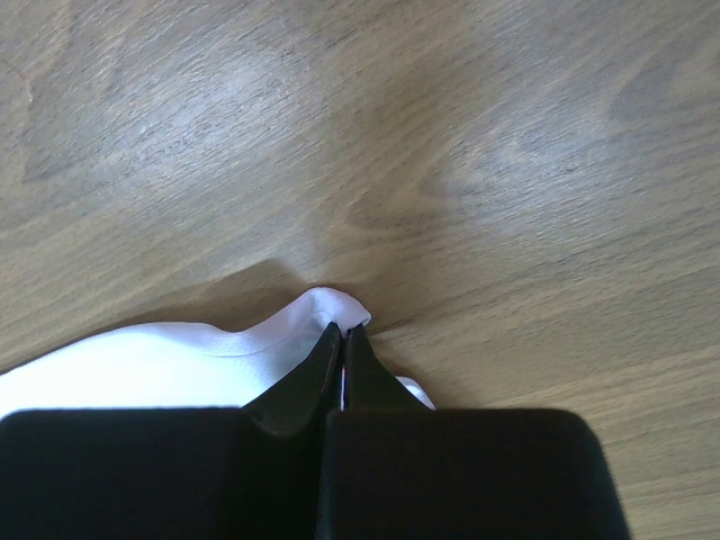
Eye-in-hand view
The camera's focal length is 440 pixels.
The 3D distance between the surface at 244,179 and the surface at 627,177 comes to 0.106 m.
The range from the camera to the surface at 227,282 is 0.147 m.
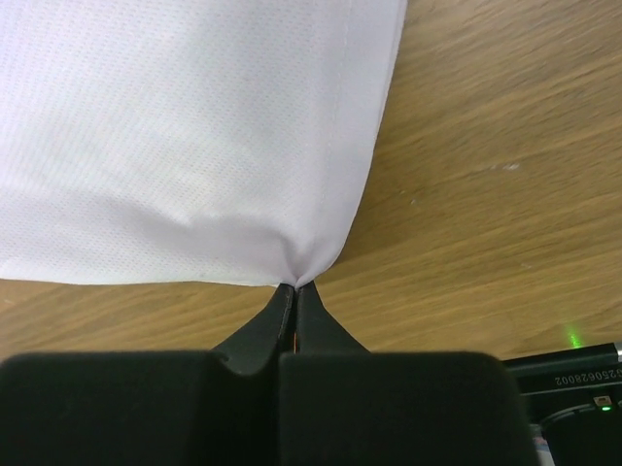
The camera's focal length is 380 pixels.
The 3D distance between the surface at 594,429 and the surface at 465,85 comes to 0.189 m.
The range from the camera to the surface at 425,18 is 0.088 m.
